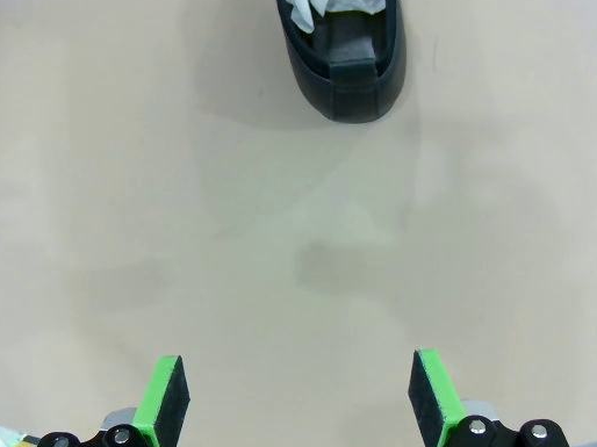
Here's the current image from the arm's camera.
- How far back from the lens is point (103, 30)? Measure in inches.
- Approx. 12.5 inches
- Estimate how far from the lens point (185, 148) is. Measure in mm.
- Approx. 323 millimeters
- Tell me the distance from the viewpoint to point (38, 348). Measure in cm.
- Approx. 37.2 centimeters
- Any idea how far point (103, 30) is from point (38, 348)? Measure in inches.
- Approx. 12.7 inches
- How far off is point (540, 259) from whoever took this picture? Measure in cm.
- Approx. 29.8 centimeters
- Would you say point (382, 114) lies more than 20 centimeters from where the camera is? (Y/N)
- Y
